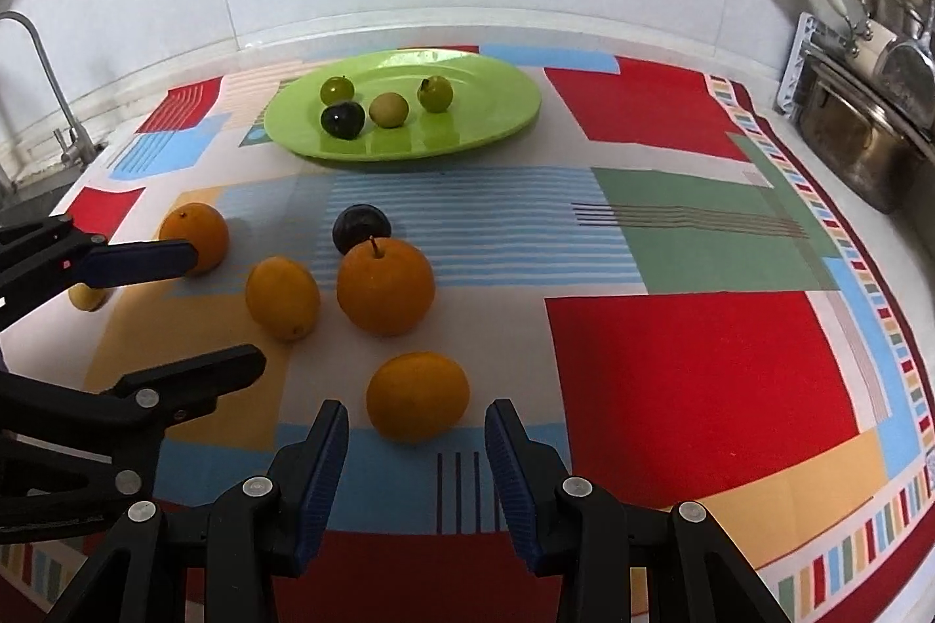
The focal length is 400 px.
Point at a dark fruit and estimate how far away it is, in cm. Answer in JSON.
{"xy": [361, 221], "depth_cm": 18.4}
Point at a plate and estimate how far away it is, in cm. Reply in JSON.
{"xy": [496, 100], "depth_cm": 28.4}
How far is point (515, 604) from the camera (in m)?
0.102
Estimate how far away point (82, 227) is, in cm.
24.5
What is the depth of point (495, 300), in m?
0.178
